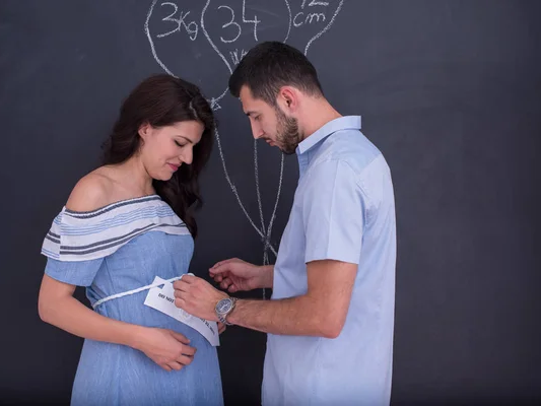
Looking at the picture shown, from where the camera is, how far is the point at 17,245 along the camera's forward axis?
184 cm

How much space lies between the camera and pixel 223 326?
62.3 inches

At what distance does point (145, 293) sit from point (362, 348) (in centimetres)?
56

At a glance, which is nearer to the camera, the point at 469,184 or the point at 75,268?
the point at 75,268

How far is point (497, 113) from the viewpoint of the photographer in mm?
1668

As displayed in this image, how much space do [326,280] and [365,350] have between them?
10.1 inches

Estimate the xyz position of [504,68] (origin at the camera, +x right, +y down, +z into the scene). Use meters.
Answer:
(0.72, -0.41, 1.66)

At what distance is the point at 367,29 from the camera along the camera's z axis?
1.69 metres

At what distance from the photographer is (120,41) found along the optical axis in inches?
69.8

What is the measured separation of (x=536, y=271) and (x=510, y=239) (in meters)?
0.13

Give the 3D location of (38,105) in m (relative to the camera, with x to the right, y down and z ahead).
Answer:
(-0.76, -0.32, 1.81)

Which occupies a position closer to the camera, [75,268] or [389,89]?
[75,268]

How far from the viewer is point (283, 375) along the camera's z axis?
125 centimetres

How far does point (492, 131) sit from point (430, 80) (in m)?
0.25

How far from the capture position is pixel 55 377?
6.05 feet

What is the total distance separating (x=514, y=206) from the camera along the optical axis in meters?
1.67

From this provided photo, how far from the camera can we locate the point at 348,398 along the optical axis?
122cm

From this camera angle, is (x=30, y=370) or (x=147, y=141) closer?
(x=147, y=141)

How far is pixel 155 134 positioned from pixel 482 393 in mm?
1269

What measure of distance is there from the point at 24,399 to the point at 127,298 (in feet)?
2.59

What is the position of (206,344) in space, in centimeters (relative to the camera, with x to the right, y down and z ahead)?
(-17, 39, 149)
